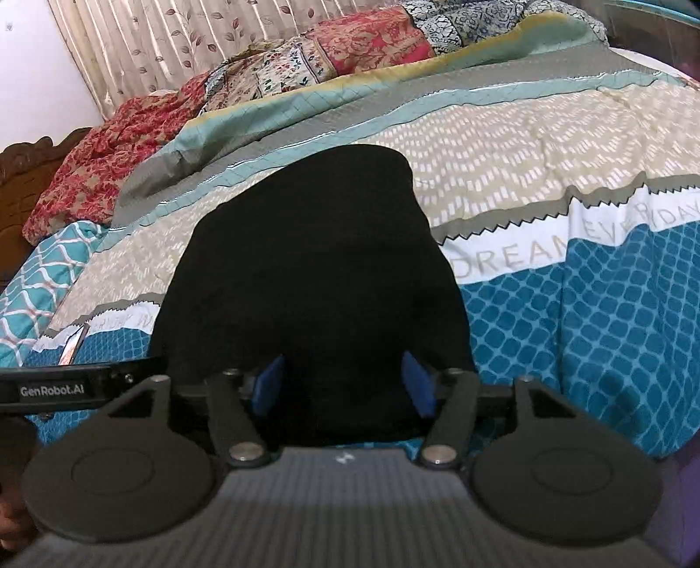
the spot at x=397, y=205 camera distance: 189 mm
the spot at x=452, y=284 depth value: 160 mm
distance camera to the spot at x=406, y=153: 344 mm
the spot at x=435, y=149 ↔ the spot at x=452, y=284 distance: 217 mm
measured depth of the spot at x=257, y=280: 158 mm
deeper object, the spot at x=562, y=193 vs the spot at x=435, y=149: The spot at x=435, y=149
